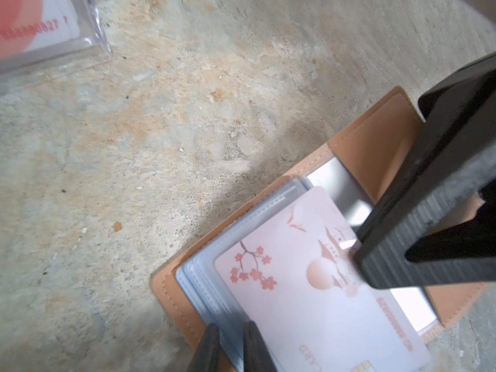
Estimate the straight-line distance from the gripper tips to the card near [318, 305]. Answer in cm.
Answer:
roughly 3.8 centimetres
